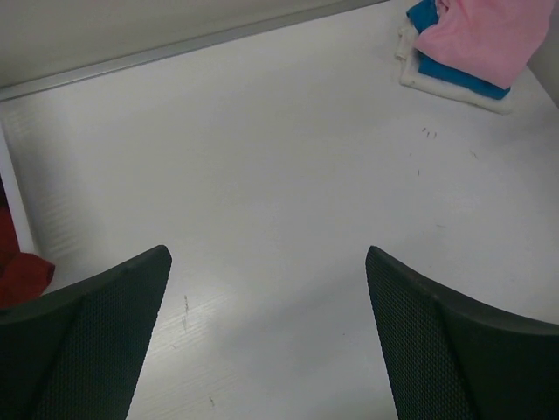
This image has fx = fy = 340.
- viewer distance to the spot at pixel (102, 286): 9.6 centimeters.
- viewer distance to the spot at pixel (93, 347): 8.9 centimeters.
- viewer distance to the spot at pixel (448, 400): 7.7 centimeters.
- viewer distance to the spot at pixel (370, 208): 55.3 centimeters.
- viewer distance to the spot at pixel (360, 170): 57.2 centimeters.
